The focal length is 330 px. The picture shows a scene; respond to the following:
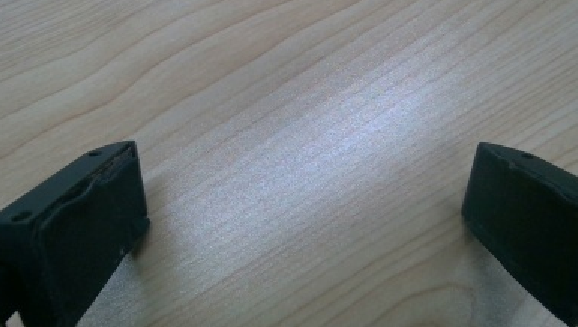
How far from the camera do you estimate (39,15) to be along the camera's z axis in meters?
0.12

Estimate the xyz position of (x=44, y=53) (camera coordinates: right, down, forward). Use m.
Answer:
(-0.089, -0.040, 0.116)

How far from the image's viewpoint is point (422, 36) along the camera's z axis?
12.4cm

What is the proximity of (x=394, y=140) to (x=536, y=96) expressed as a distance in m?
0.06

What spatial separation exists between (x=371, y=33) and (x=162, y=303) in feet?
0.38

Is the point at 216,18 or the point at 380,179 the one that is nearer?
the point at 380,179

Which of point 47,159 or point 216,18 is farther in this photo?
point 216,18

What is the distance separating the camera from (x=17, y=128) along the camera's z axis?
0.344 ft

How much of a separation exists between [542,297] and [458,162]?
0.157ft

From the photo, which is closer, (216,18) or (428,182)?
(428,182)

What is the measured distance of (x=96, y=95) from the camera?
110 mm

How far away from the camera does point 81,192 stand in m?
0.06

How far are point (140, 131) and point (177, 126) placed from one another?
0.01m

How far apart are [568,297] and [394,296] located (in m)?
0.04

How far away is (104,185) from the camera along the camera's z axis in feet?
0.23

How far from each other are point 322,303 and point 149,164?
0.07 m

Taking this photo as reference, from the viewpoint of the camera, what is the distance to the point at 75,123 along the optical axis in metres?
0.11

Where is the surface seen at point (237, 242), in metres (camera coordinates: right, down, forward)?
(-0.015, 0.023, 0.094)

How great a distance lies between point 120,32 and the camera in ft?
0.40

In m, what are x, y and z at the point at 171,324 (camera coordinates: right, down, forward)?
(-0.031, 0.043, 0.086)

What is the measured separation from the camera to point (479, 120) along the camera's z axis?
0.11 m
